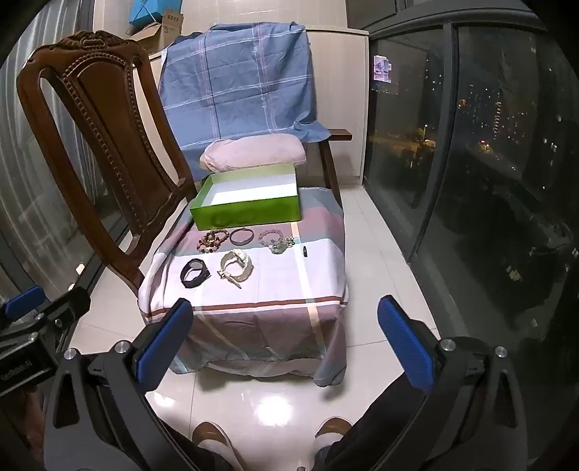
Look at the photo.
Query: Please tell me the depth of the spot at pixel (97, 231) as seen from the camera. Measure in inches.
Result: It's roughly 11.2 in from the lens.
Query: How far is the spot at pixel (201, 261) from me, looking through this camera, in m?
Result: I'd estimate 0.440 m.
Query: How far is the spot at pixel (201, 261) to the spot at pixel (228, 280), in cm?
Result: I get 7.4 cm.
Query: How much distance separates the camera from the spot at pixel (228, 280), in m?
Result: 0.424 m, roughly.
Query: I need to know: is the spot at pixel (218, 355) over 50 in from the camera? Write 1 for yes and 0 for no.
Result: 0
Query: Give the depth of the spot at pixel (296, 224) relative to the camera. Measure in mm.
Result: Approximately 544 mm.
